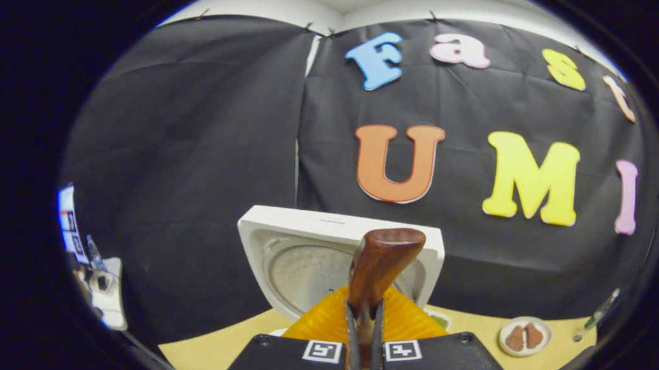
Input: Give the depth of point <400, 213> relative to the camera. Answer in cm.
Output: 64.8 centimeters
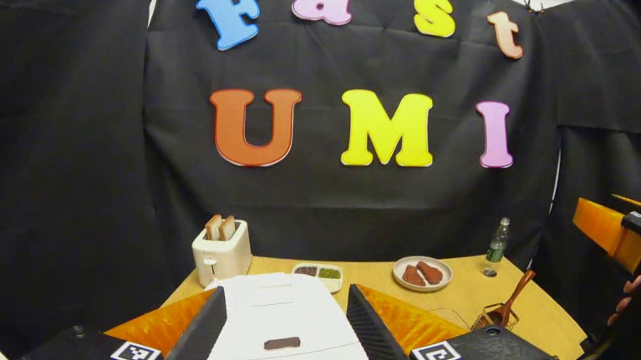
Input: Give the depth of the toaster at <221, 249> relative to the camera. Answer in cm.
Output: 58.6 centimeters
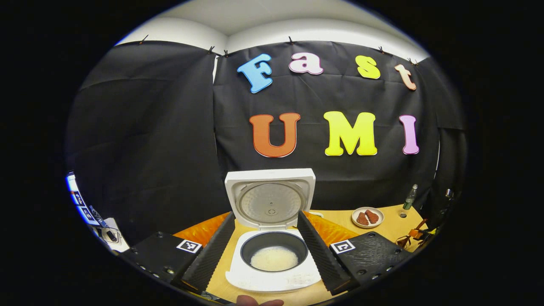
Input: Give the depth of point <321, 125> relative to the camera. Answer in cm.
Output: 73.5 centimeters
